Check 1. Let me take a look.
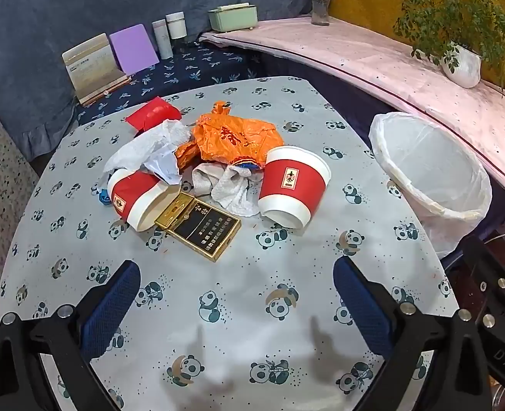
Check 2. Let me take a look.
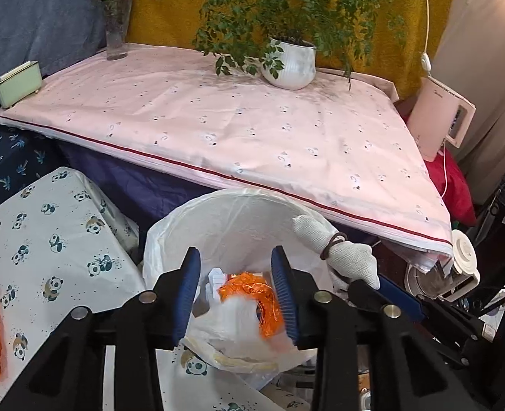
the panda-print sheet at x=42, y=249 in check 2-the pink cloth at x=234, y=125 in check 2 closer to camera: The panda-print sheet.
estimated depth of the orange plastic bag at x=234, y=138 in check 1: 280mm.
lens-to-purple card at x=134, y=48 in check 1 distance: 738mm.
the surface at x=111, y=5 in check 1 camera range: 555mm.
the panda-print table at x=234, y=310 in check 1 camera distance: 216mm.
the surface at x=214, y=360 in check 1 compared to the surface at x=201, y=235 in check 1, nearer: The surface at x=214, y=360 in check 1.
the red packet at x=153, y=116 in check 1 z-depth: 392mm.
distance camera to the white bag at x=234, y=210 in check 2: 359mm.
